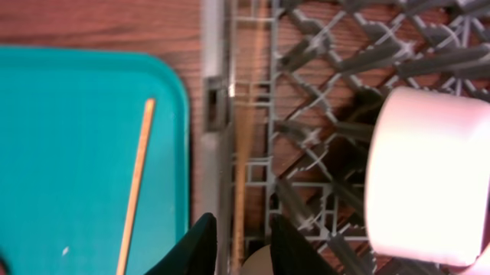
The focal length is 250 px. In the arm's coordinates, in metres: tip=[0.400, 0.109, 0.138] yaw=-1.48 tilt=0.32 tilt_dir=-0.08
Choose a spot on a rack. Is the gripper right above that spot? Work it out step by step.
Rack: at (214, 46)
Spot straight below the gripper: (235, 160)
Error right in the picture ≈ -0.013 m
Error up in the picture ≈ 0.078 m
Picture right, in the arm's axes = (cos(yaw), sin(yaw)) = (cos(-1.48), sin(-1.48)) = (0.091, -0.996)
Picture up, in the arm's axes = (-sin(yaw), cos(yaw)) = (0.996, 0.091)
Move = error right × picture right + error up × picture up = -0.013 × (0.091, -0.996) + 0.078 × (0.996, 0.091) = (0.077, 0.020) m
Target = tip + move = (0.400, 0.109) + (0.077, 0.020) = (0.477, 0.129) m
Length of the move = √(0.077² + 0.020²) = 0.080 m
Lined up (within 0.02 m)? 0.080 ≥ 0.02, so no
